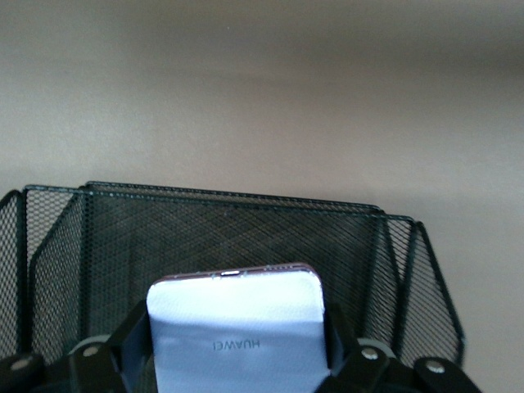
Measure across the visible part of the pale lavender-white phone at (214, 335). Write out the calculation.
True size ≈ 7.3 cm
Endpoints: (153, 341), (323, 327)
Size in the image = sqrt((323 - 153)^2 + (341 - 327)^2) = 171 px
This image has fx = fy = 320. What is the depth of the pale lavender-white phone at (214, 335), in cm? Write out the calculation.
Distance = focal length * true size / size in the image = 320 * 7.3 / 171 = 13.7 cm
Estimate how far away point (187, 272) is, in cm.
26.5
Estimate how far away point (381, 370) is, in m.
0.10
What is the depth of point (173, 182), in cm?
26.0
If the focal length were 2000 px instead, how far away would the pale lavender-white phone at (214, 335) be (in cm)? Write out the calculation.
Distance = focal length * true size / size in the image = 2000 * 7.3 / 171 = 85.4 cm
